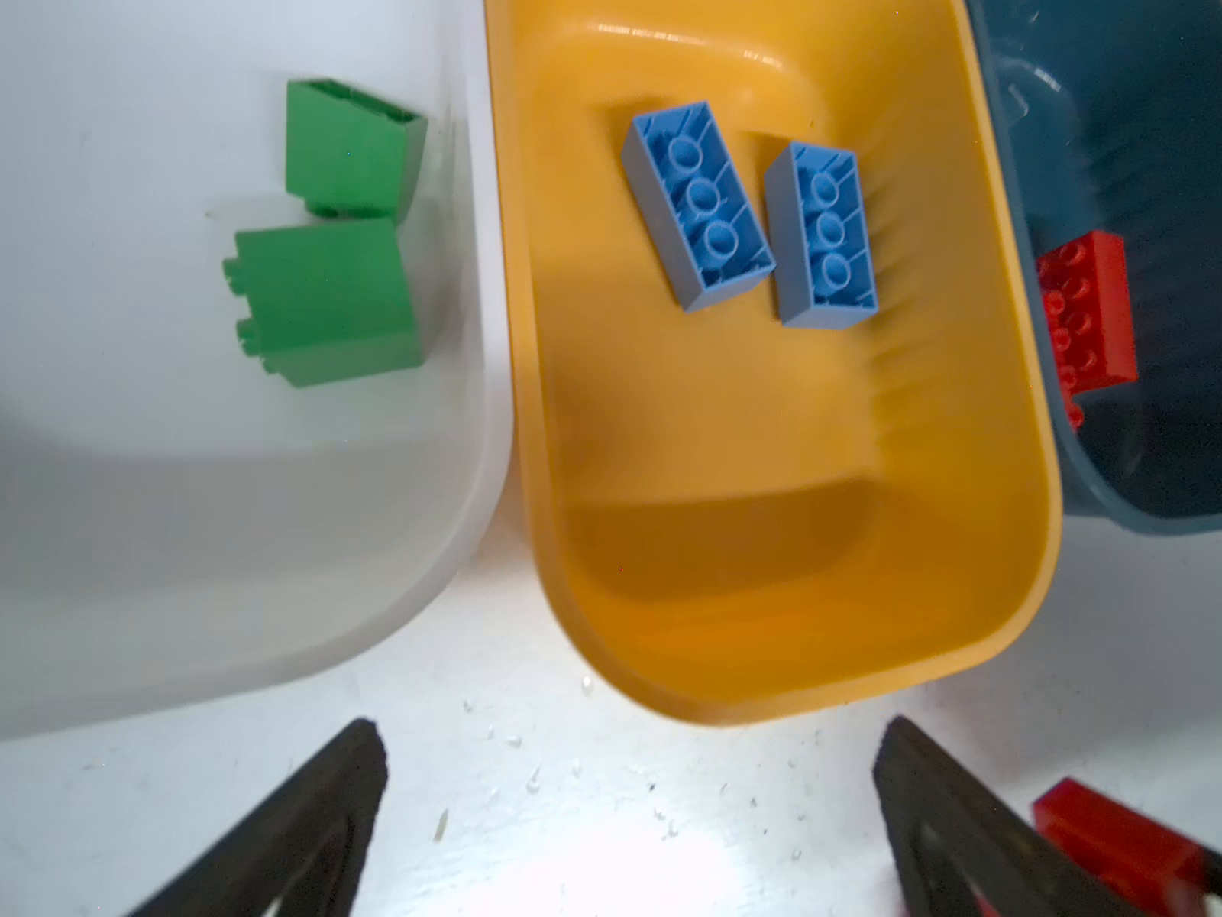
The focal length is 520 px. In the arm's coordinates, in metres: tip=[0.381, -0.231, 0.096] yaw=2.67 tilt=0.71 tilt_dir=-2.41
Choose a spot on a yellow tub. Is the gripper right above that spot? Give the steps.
Yellow tub: at (794, 504)
Spot straight below the gripper: (547, 658)
Offset right in the image ≈ 0.095 m
Offset up in the image ≈ 0.050 m
Image right, in the arm's axes = (cos(yaw), sin(yaw)) = (cos(2.67), sin(2.67)) = (-0.891, 0.454)
Image up, in the arm's axes = (-sin(yaw), cos(yaw)) = (-0.454, -0.891)
Move = offset right · image right + offset up · image up = 0.095 · (-0.891, 0.454) + 0.050 · (-0.454, -0.891) = (-0.107, -0.001) m
Goal = tip + move = (0.381, -0.231) + (-0.107, -0.001) = (0.274, -0.232) m
Length of the move = √((-0.107)² + (-0.001)²) = 0.107 m
Lined up (within 0.02 m)? 0.107 ≥ 0.02, so no
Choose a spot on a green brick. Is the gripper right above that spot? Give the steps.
Green brick: at (321, 278)
Spot straight below the gripper: (547, 658)
Offset right in the image ≈ -0.070 m
Offset up in the image ≈ 0.099 m
Image right, in the arm's axes = (cos(yaw), sin(yaw)) = (cos(2.67), sin(2.67)) = (-0.891, 0.454)
Image up, in the arm's axes = (-sin(yaw), cos(yaw)) = (-0.454, -0.891)
Move = offset right · image right + offset up · image up = -0.070 · (-0.891, 0.454) + 0.099 · (-0.454, -0.891) = (0.017, -0.120) m
Goal = tip + move = (0.381, -0.231) + (0.017, -0.120) = (0.398, -0.351) m
Length of the move = √(0.017² + (-0.120)²) = 0.121 m
Lined up (within 0.02 m)? 0.121 ≥ 0.02, so no
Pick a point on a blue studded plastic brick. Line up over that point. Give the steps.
Blue studded plastic brick: at (693, 202)
Spot straight below the gripper: (547, 658)
Offset right in the image ≈ 0.046 m
Offset up in the image ≈ 0.154 m
Image right, in the arm's axes = (cos(yaw), sin(yaw)) = (cos(2.67), sin(2.67)) = (-0.891, 0.454)
Image up, in the arm's axes = (-sin(yaw), cos(yaw)) = (-0.454, -0.891)
Move = offset right · image right + offset up · image up = 0.046 · (-0.891, 0.454) + 0.154 · (-0.454, -0.891) = (-0.111, -0.116) m
Goal = tip + move = (0.381, -0.231) + (-0.111, -0.116) = (0.270, -0.347) m
Length of the move = √((-0.111)² + (-0.116)²) = 0.161 m
Lined up before moving (within 0.02 m)? 0.161 ≥ 0.02, so no
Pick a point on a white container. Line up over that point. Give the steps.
White container: at (173, 529)
Spot straight below the gripper: (547, 658)
Offset right in the image ≈ -0.108 m
Offset up in the image ≈ 0.038 m
Image right, in the arm's axes = (cos(yaw), sin(yaw)) = (cos(2.67), sin(2.67)) = (-0.891, 0.454)
Image up, in the arm's axes = (-sin(yaw), cos(yaw)) = (-0.454, -0.891)
Move = offset right · image right + offset up · image up = -0.108 · (-0.891, 0.454) + 0.038 · (-0.454, -0.891) = (0.079, -0.083) m
Goal = tip + move = (0.381, -0.231) + (0.079, -0.083) = (0.460, -0.314) m
Length of the move = √(0.079² + (-0.083)²) = 0.115 m
Lined up before moving (within 0.02 m)? 0.115 ≥ 0.02, so no
